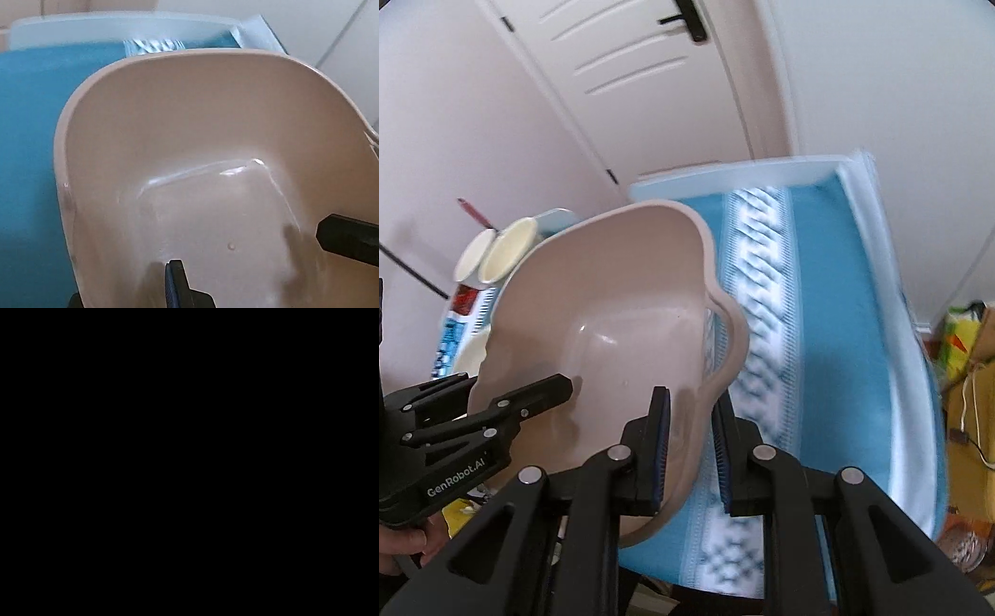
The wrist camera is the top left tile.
1. Does the spot at column 13, row 189 appear deeper in the image than the beige plastic basin at column 219, row 197?
yes
2. Length of the straight line joining the beige plastic basin at column 219, row 197 and the spot at column 378, row 141?
That's roughly 106 mm.
3. At what distance from the camera does the spot at column 250, row 171 appear?
Roughly 190 mm.
4. Where along the depth axis is the spot at column 276, row 244, counting from the camera?
It's roughly 176 mm from the lens.
5. What's the depth to the spot at column 111, row 143?
Looks like 139 mm.
6. Is the distance from the camera to the spot at column 340, row 117 greater than the distance to the spot at column 99, row 100?
yes
7. Could you estimate how far the spot at column 378, row 141 is from the camera?
It's about 152 mm away.
8. Straight-line distance, the spot at column 340, row 117 to the spot at column 250, row 171?
Roughly 69 mm.
